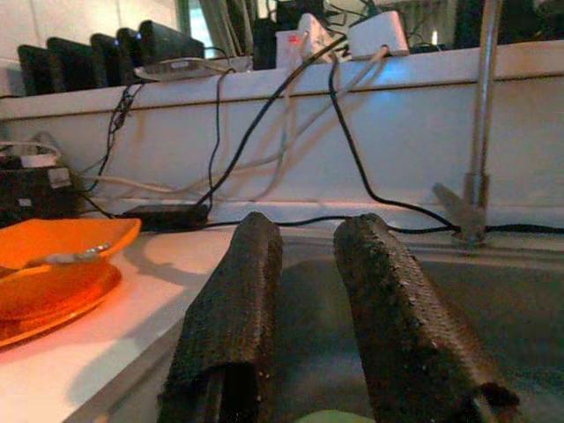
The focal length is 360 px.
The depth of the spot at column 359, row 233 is 9.1 cm.
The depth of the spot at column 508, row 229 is 44.7 cm.
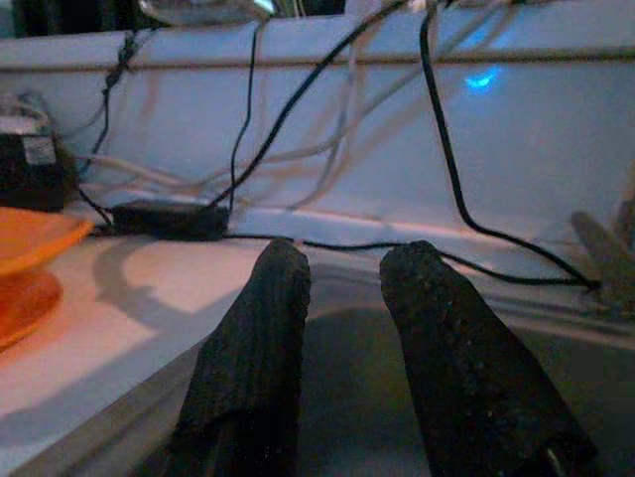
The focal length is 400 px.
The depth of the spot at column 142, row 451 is 17.0 cm.
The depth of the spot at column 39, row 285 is 27.5 cm.
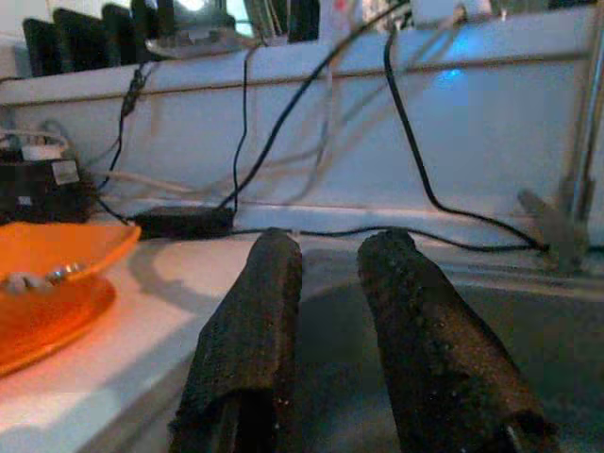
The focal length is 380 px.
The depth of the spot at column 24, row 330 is 25.8 cm.
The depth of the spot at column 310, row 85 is 43.8 cm.
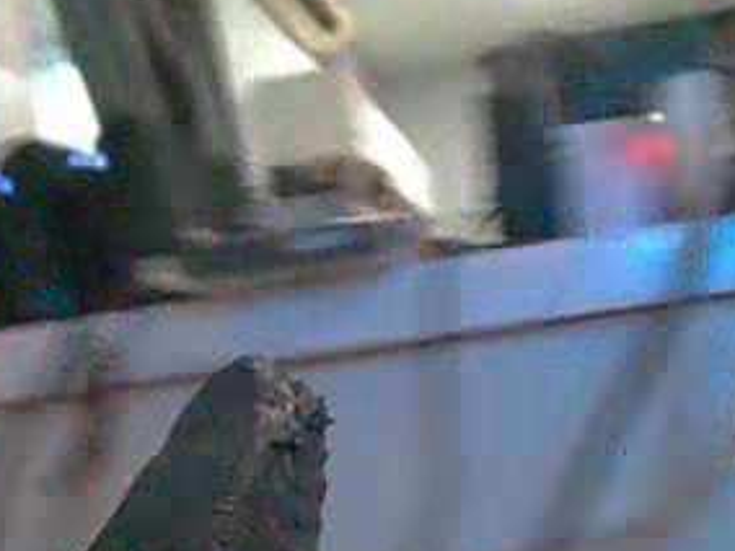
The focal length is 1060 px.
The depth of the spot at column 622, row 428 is 46.4 cm.
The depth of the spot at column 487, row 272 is 47.3 cm.
